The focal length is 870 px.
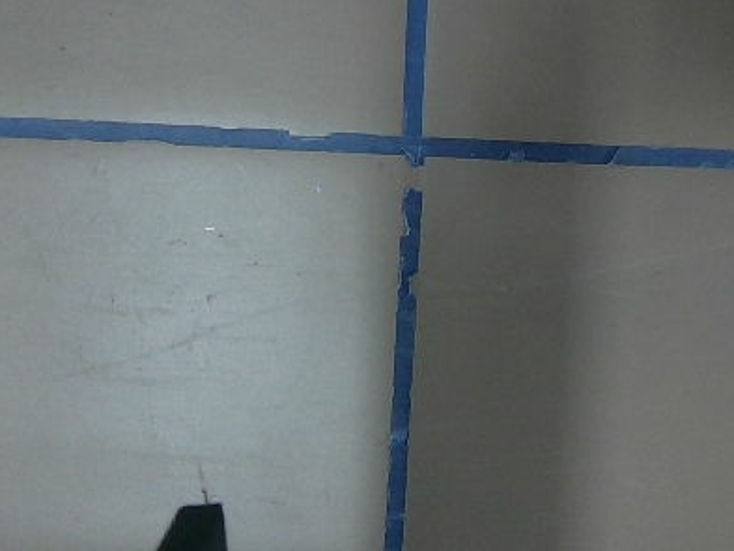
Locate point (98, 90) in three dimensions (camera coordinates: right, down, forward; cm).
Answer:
(-13.3, -9.2, 43.1)

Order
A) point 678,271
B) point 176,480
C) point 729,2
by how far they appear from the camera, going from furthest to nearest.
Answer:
point 176,480 > point 678,271 > point 729,2

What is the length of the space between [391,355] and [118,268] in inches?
5.82

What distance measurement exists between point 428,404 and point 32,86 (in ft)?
0.847

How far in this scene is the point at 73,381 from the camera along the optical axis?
18.43 inches

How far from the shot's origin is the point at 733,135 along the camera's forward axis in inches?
16.96

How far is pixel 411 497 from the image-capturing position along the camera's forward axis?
1.581ft

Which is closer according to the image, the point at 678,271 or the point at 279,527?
the point at 678,271

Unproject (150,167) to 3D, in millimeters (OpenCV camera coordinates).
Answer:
(-109, -55, 439)

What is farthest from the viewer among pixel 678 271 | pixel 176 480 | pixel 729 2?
pixel 176 480

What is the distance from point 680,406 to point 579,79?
185 millimetres

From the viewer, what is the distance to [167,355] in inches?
18.25

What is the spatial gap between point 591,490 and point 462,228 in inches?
6.44

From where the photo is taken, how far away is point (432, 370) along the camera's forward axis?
0.464m

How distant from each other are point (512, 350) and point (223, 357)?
0.152 meters

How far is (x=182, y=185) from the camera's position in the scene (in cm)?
44.2

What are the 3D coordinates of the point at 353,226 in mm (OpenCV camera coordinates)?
(-7, -25, 445)

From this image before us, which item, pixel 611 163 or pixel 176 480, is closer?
pixel 611 163

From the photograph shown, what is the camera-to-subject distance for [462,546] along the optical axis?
489mm

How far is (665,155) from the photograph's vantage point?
43.4cm

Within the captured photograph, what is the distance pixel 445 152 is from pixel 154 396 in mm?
200

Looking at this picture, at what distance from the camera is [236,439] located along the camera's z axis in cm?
47.5

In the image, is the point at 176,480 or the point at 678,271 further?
the point at 176,480
